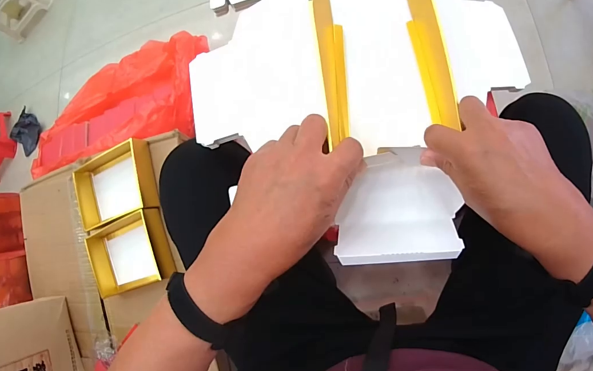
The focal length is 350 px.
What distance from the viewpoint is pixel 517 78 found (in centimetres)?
31.9

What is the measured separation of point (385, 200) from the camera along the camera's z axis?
340 mm

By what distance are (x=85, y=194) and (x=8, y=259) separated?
0.34 m

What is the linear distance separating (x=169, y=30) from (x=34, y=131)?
67.1cm

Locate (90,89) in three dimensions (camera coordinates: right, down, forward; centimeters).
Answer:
(-64.9, -31.8, 94.5)

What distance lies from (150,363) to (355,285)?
631mm

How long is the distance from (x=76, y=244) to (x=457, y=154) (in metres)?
0.75

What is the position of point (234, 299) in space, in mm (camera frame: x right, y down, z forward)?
(-46, 82, 246)

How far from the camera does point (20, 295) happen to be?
64.6 cm

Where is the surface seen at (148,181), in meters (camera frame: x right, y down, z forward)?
(-0.252, -0.012, 0.564)

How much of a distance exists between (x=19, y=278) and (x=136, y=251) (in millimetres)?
401

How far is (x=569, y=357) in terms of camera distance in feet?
1.42

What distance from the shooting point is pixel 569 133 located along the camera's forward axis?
1.397ft

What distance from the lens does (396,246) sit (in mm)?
302

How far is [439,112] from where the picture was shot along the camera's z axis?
0.33m

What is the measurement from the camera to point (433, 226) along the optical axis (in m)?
0.32

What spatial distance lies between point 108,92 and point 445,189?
0.93 metres

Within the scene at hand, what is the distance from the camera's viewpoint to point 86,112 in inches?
33.87
